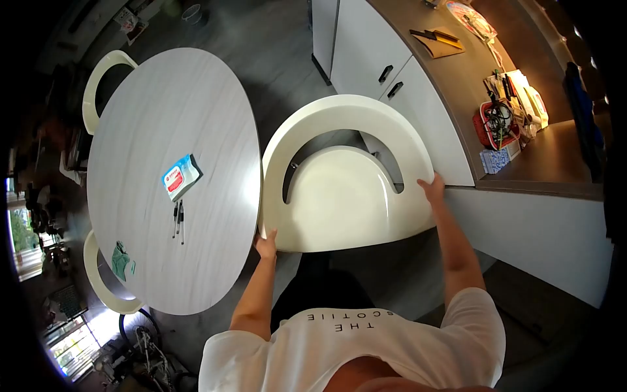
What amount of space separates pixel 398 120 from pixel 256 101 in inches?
43.40

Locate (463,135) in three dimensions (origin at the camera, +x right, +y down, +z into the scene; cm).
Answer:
(36.3, -13.9, 37.4)

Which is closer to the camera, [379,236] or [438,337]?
[438,337]

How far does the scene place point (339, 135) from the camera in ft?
4.164

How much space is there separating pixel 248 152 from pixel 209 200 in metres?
0.194

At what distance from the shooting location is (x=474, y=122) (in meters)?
0.364

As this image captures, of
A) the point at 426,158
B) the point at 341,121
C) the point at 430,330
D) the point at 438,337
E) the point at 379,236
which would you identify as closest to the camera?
the point at 438,337

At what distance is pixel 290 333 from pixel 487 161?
1.845ft

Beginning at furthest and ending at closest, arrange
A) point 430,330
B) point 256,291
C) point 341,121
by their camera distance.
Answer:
point 341,121
point 256,291
point 430,330

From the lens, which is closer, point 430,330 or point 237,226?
point 430,330

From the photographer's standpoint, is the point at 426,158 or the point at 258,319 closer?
the point at 258,319

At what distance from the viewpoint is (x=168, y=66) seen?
1.702 ft

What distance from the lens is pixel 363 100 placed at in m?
0.551

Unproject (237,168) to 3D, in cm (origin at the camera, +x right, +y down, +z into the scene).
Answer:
(-22.3, -6.8, 55.1)

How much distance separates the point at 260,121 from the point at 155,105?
83.6 centimetres

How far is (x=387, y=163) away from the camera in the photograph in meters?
1.021

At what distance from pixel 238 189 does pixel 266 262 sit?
0.226 meters

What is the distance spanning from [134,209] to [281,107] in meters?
1.125

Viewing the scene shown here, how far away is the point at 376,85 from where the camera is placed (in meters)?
0.672

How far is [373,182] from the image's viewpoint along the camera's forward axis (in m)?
0.797

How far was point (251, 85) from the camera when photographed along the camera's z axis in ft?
4.180

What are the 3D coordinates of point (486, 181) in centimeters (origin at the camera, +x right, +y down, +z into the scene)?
(44.4, -2.7, 37.5)

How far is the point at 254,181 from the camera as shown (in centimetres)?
55.5
